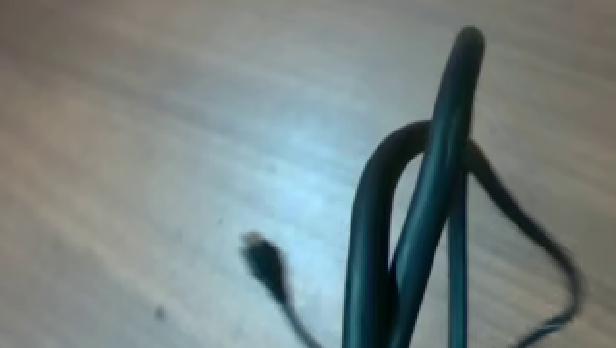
[INFO] nearest to cam (point (228, 258)|point (464, 265)): point (464, 265)
[INFO] point (226, 0) depth from viewpoint: 0.567 m
[INFO] point (41, 12)/point (429, 57) closer to camera: point (429, 57)
[INFO] camera range to point (340, 161): 0.454 m
[INFO] point (560, 4) depth (from camera): 0.430 m
[INFO] point (560, 4) to point (340, 161) straight line: 0.186 m
